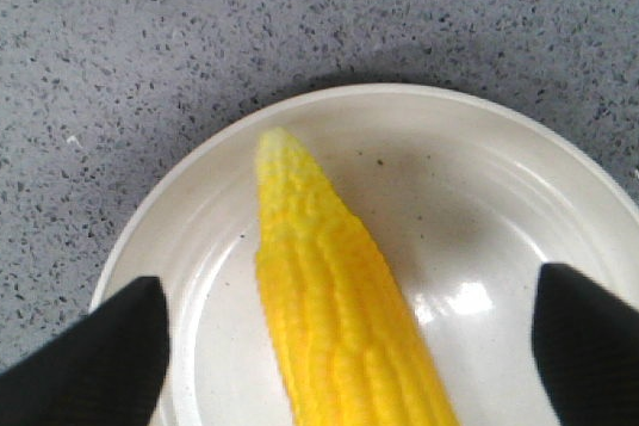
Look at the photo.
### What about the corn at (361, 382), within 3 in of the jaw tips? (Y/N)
Y

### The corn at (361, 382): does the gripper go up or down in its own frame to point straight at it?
down

